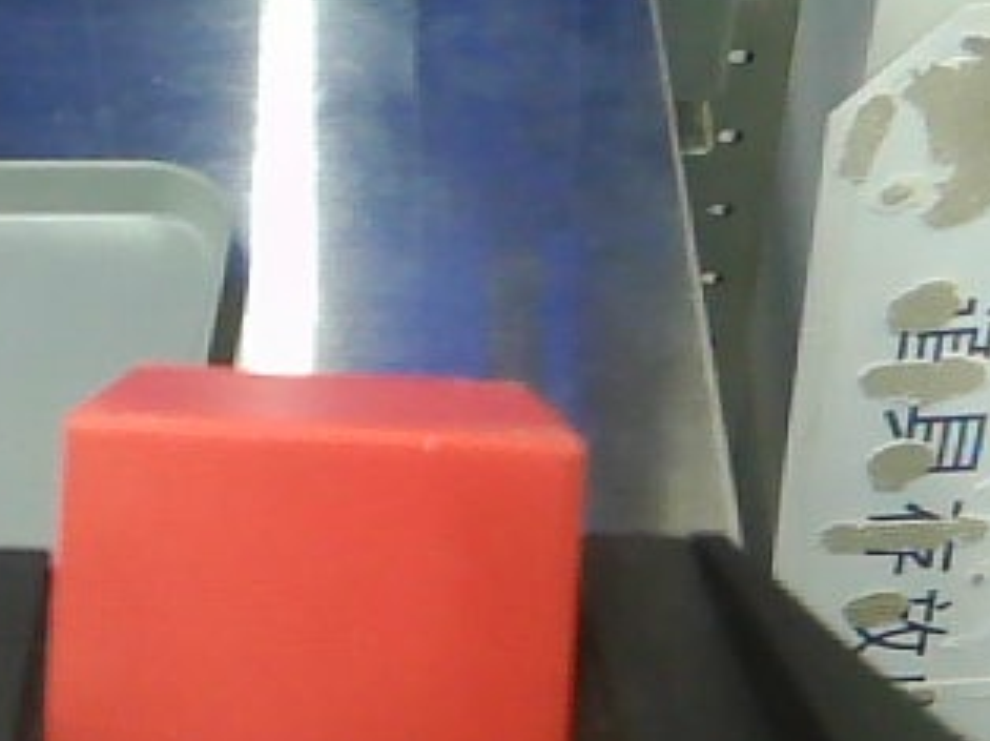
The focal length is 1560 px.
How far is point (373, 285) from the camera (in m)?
0.473
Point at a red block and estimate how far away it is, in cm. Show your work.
Position in the image: (313, 591)
Edges: (52, 647), (572, 674)
Size in pixels = √((572 − 52)² + (674 − 647)²) = 521 px
Actual size ≈ 3.3 cm
Depth = focal length × actual size ÷ size in pixels = 1560 × 3.3 ÷ 521 = 9.9 cm
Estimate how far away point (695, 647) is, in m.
0.100
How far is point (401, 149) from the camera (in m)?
0.524
